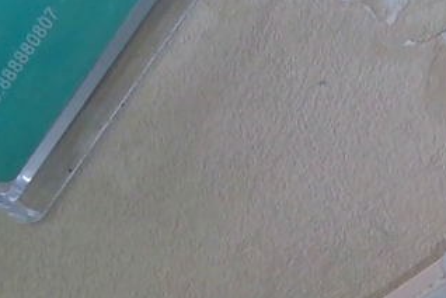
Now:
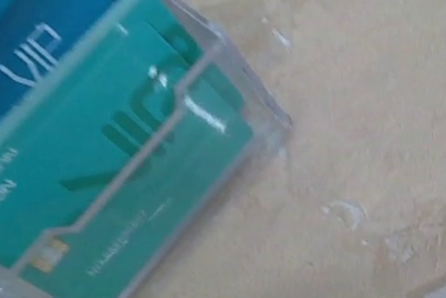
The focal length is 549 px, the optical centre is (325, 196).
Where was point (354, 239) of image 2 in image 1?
[391, 39]
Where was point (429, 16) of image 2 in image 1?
out of view
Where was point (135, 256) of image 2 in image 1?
[50, 84]
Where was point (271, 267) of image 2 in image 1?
[263, 93]
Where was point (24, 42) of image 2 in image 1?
out of view
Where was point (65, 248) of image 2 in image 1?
out of view
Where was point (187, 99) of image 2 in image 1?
out of view
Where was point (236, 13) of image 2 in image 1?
out of view
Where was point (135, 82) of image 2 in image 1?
out of view
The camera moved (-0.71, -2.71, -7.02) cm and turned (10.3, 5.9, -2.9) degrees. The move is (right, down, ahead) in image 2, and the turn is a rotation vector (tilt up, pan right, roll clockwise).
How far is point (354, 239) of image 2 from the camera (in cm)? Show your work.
In image 1: (391, 39)
Lens distortion: small
Without the rotation = (391, 39) rotated by (-10.3, -5.9, 2.9) degrees = (338, 144)
Disparity in y = 144 − 239 = -95 px
Pixels from centre = 144 − 196 = -52 px
Depth = (focal length × move down − pixels from centre × move ahead) / disparity = (549 × (-2.71) − (-52) × (-7.02)) / (-95) = (-1487.79 − 365.04) / (-95) = -1852.83 / (-95) = 19.5 cm
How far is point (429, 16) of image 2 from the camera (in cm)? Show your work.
In image 1: out of view, so can't triangulate
Depth ≈ 22.0 cm
